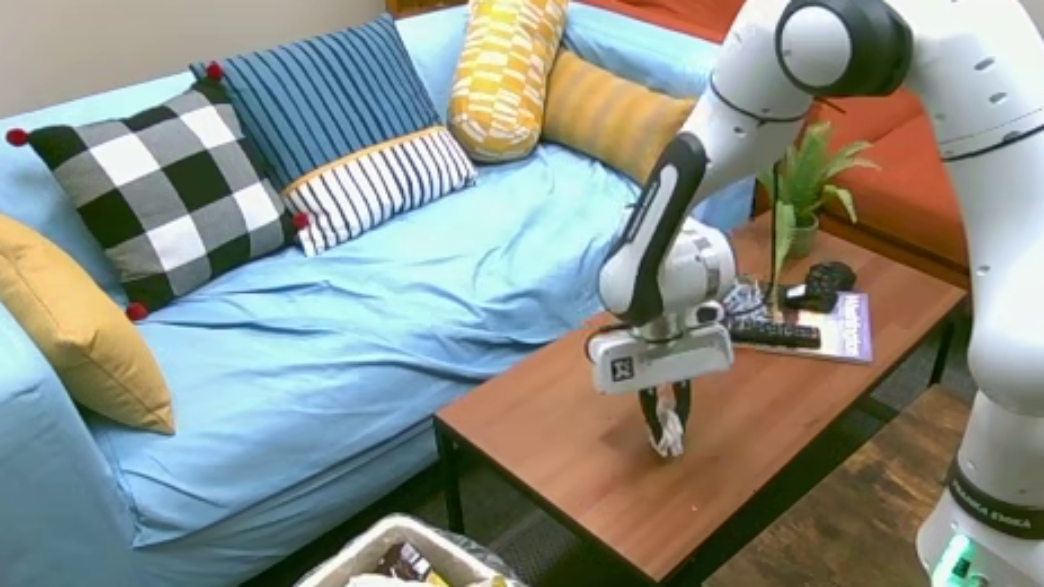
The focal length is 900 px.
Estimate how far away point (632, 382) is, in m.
1.217
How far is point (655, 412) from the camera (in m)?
1.246
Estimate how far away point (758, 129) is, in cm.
92.9
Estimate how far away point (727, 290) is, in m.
1.117
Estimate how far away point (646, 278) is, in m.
1.028
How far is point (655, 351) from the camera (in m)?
1.219
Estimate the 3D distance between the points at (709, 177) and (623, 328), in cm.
31.6
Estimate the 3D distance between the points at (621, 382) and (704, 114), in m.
0.409
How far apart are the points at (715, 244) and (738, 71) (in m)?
0.252
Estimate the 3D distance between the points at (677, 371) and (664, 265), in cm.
25.0
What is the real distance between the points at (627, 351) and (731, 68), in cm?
42.9
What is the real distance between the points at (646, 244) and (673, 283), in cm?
6.4
